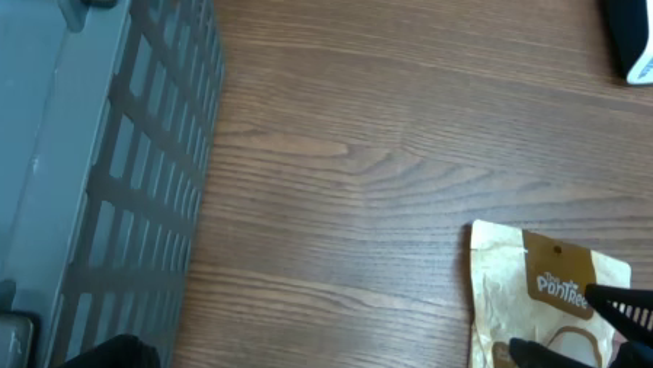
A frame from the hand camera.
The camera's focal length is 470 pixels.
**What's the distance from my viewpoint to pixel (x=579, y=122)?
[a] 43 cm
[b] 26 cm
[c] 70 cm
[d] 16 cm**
[a] 43 cm

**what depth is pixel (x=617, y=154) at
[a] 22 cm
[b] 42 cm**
[b] 42 cm

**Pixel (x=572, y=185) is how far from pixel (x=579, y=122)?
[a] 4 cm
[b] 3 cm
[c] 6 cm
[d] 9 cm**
[c] 6 cm

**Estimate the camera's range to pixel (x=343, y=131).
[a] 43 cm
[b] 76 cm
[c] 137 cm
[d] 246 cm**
[a] 43 cm

